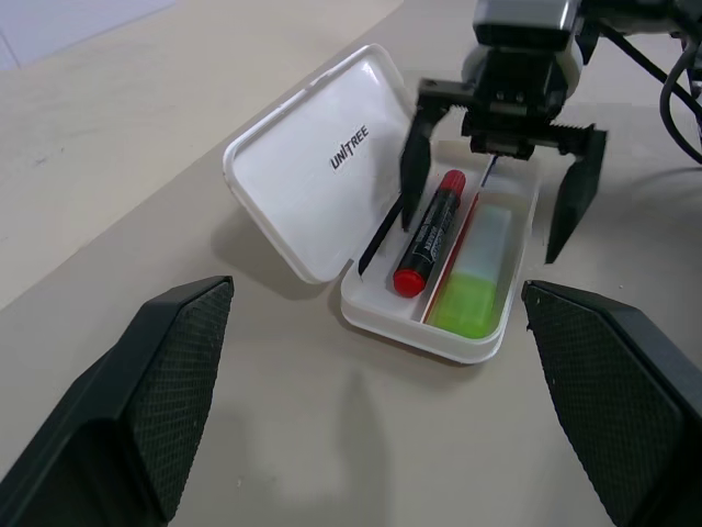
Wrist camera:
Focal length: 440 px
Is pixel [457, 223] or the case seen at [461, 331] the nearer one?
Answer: case seen at [461, 331]
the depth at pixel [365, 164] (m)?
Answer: 0.278
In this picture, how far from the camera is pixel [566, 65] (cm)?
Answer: 20.0
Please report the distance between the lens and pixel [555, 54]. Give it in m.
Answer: 0.192
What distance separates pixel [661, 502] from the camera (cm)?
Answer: 6.0
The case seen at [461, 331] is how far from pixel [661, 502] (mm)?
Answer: 151
